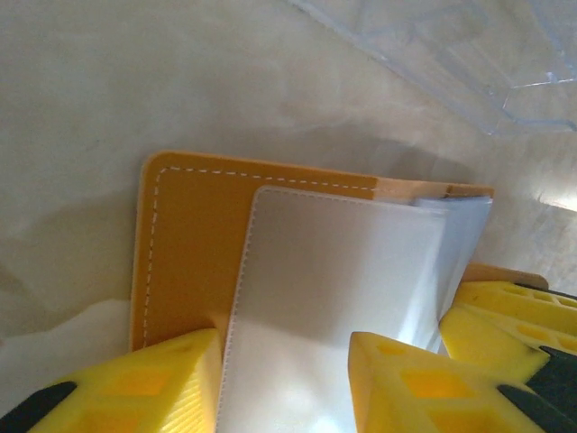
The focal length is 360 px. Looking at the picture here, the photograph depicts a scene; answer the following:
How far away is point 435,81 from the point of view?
0.121m

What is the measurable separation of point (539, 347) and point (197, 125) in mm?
132

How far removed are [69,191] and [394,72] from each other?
94 millimetres

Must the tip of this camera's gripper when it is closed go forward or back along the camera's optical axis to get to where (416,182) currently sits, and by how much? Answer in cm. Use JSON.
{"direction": "forward", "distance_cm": 2.5}

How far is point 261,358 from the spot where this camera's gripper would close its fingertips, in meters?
0.013

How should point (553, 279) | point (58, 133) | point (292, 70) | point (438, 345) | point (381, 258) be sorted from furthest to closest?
1. point (553, 279)
2. point (438, 345)
3. point (381, 258)
4. point (292, 70)
5. point (58, 133)

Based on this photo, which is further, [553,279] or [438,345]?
[553,279]

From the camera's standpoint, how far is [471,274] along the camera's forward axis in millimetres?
179

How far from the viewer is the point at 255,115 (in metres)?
0.085

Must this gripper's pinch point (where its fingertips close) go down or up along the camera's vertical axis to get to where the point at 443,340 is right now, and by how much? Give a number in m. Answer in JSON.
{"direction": "down", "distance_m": 0.018}

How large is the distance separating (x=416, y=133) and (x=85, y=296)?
4.44 inches

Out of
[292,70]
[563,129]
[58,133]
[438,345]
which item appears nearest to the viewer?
[58,133]

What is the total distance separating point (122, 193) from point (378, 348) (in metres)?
0.065

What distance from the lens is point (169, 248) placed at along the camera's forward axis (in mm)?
79

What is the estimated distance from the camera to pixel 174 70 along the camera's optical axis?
71 millimetres

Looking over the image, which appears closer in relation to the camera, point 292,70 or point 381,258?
point 292,70

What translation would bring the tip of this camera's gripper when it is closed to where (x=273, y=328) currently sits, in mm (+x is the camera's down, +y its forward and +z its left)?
(-3, 8, 3)

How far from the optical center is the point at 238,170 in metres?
0.081

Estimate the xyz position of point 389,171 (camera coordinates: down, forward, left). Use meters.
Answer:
(-0.016, 0.122, -0.037)

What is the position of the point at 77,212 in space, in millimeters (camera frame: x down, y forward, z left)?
(-1, 68, 40)

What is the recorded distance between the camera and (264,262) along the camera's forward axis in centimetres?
9.2

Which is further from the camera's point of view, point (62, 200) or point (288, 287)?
point (288, 287)

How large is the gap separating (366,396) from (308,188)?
50 mm

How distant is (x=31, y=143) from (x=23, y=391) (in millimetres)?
52

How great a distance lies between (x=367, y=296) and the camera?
0.121 metres

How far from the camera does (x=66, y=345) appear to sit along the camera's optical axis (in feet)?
0.247

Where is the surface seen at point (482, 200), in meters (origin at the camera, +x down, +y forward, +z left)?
(-0.008, 0.152, -0.087)
